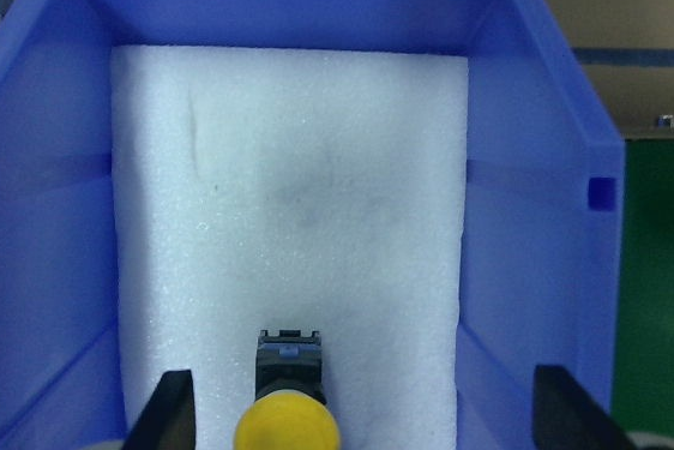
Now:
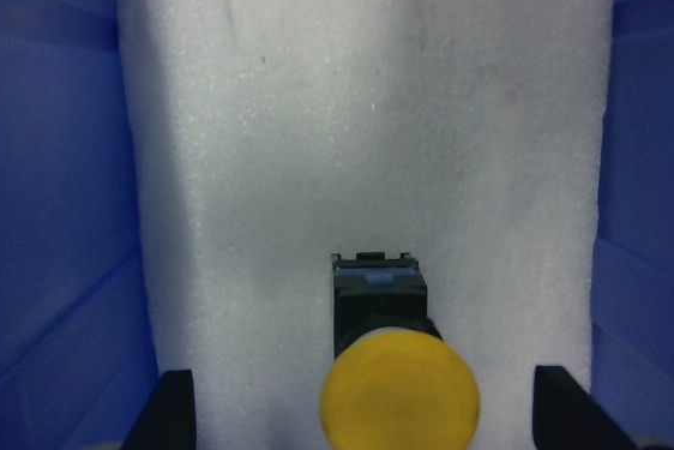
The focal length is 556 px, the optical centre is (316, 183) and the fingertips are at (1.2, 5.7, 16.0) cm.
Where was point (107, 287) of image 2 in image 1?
[92, 351]
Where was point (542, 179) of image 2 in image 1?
[417, 280]
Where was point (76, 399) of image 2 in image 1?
[66, 435]
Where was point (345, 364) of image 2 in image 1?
[250, 413]
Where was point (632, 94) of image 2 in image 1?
[477, 225]
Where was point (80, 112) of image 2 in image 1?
[82, 226]
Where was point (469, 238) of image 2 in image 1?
[364, 321]
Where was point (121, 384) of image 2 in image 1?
[97, 425]
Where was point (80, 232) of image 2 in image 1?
[77, 311]
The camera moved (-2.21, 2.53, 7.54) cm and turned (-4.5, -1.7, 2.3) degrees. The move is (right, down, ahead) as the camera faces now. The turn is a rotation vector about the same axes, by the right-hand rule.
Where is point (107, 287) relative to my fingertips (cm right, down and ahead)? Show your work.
Match in image 1: (92, 351)
Lens distortion: small
Corrected for the turn = (92, 351) rotated by (4.5, 1.7, -2.3) degrees = (121, 311)
Shift in y = 311 − 287 = 24 px
Pixels from centre = 311 − 183 = 128 px
Depth = (focal length × move down − pixels from centre × move ahead) ÷ shift = (556 × 2.53 − 128 × 7.54) ÷ 24 = (1406.68 − 965.12) ÷ 24 = 441.56 ÷ 24 = 18.4 cm
Right of the camera = (x − centre x) × depth ÷ focal length = (107 − 316) × 18.4 ÷ 556 = -6.9 cm
Down from the camera = (y − centre y) × depth ÷ focal length = (287 − 183) × 18.4 ÷ 556 = 3.4 cm
Offset = (right, down, depth) − fingertips = (-6.9, 3.4, 18.4) − (1.2, 5.7, 16.0) = (-8.1, -2.3, 2.4) cm
Would the fingertips close on that exact spot? no
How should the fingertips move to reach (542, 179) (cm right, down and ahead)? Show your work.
Match in image 1: (417, 280)
Lens distortion: small
Corrected for the turn = (417, 280) rotated by (4.5, 1.7, -2.3) degrees = (436, 232)
Shift in x = 436 − 542 = -106 px
Pixels from centre = 436 − 316 = 120 px
Depth = (focal length × move right − pixels from centre × move ahead) ÷ shift = (556 × (-2.21) − 120 × 7.54) ÷ (-106) = (-1228.76 − 904.8) ÷ (-106) = -2133.56 ÷ (-106) = 20.1 cm
Right of the camera = (x − centre x) × depth ÷ focal length = (542 − 316) × 20.1 ÷ 556 = 8.2 cm
Down from the camera = (y − centre y) × depth ÷ focal length = (179 − 183) × 20.1 ÷ 556 = -0.1 cm
Offset = (right, down, depth) − fingertips = (8.2, -0.1, 20.1) − (1.2, 5.7, 16.0) = (7.0, -5.8, 4.1) cm
Would the fingertips close on that exact spot? no
